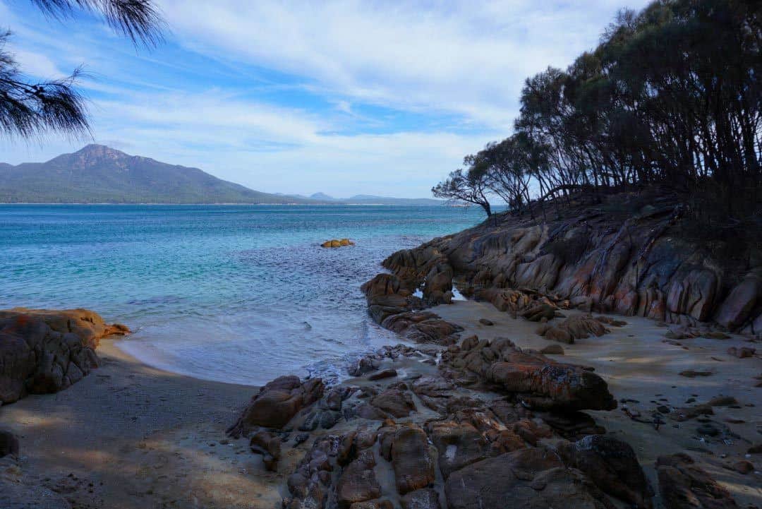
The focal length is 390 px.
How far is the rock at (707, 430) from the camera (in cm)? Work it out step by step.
Edge pixels: (695, 427), (721, 432)
Physical size ≈ 37.7 cm
Size in pixels = √((721 − 695)² + (432 − 427)²) = 26 px
Depth = focal length × physical size ÷ size in pixels = 390 × 37.7 ÷ 26 = 565.5 cm
